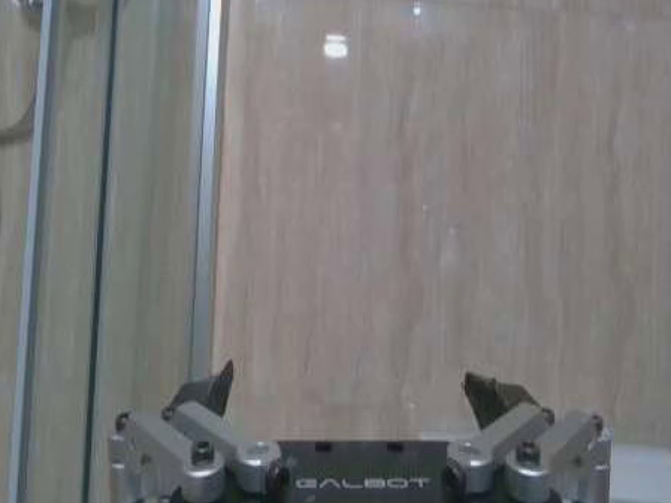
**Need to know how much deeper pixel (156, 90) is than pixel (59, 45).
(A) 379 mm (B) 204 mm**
(B)

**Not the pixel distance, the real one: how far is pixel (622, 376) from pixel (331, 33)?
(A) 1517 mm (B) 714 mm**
(B)

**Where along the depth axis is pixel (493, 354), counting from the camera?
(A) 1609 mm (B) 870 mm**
(B)

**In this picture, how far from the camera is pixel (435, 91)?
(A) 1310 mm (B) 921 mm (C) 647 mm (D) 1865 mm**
(B)

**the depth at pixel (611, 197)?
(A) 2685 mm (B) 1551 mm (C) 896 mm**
(C)

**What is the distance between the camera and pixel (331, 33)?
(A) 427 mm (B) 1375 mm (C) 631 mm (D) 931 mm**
(D)

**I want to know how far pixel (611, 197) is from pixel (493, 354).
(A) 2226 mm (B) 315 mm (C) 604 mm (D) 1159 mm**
(B)

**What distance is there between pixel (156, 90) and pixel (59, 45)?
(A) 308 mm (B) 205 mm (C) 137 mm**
(B)

